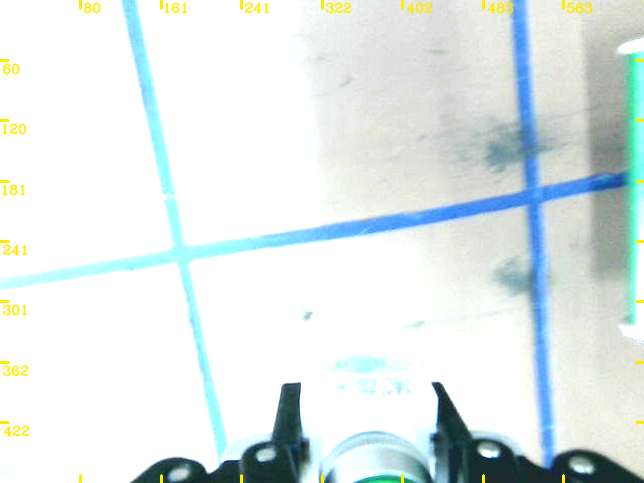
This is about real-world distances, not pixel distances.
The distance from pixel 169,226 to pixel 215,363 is 103 mm.
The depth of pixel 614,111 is 305 mm.
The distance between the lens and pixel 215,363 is 333 mm.
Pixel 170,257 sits 318 mm from the camera.
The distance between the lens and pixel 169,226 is 314 mm.
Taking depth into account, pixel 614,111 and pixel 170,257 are 312 mm apart.
